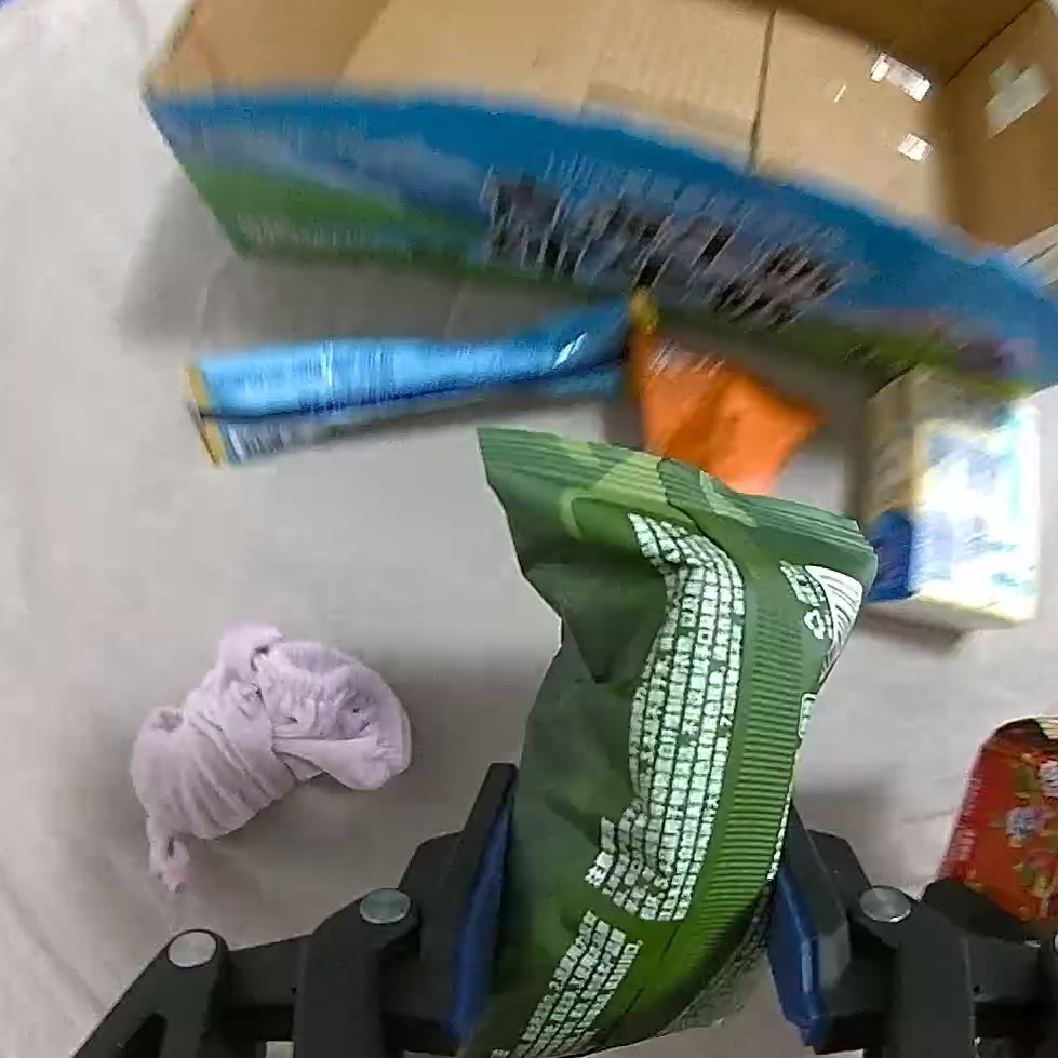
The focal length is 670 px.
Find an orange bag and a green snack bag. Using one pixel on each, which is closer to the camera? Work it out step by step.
Orange bag: pixel (721, 412), depth ~ 17.8 cm
Green snack bag: pixel (677, 735), depth ~ 8.0 cm
Depths: 8.0 < 17.8
Answer: green snack bag
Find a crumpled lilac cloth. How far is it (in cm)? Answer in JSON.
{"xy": [265, 735], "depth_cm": 15.0}
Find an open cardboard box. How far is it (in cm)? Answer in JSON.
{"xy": [688, 65], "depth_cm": 18.6}
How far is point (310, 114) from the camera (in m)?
0.094
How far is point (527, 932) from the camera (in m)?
0.085
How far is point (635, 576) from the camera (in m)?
0.084
